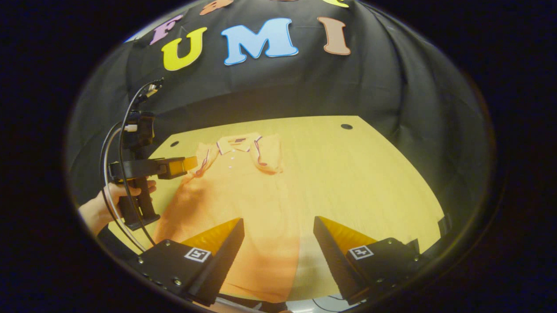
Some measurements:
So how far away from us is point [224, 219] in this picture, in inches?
roughly 9.8 in
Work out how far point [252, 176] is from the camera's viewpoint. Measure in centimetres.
roughly 35.4 cm
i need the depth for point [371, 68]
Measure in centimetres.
roughly 48.1 cm
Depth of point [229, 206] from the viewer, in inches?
roughly 10.9 in
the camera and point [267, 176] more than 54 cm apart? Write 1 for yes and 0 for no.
0
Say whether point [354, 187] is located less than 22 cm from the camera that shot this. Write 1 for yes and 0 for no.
0
